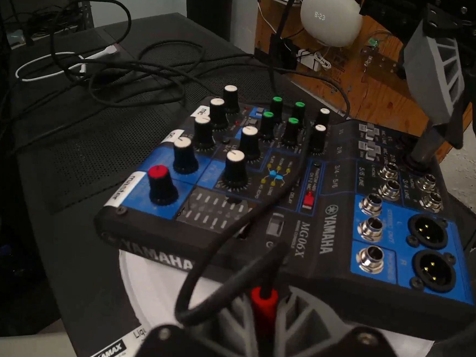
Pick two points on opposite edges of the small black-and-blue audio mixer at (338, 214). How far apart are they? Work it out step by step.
Real span ≈ 18.6 cm
Edges: (148, 157), (462, 252)
Span in the image = √((462 − 148)² + (252 − 157)²) = 328 px
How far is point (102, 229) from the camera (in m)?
0.132
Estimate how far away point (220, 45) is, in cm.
40.0
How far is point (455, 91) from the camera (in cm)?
11.8
